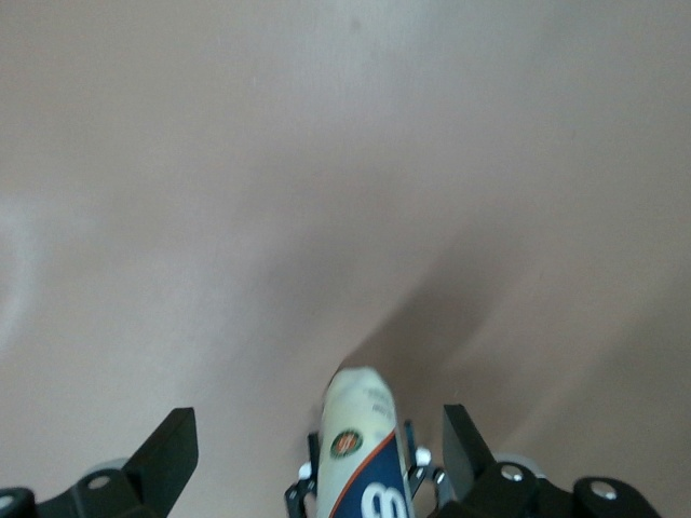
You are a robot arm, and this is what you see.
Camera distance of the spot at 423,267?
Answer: Around 42.0 centimeters.
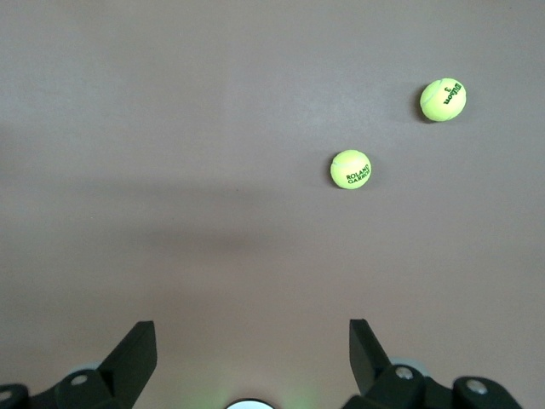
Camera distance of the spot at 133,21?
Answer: Around 57.3 centimeters.
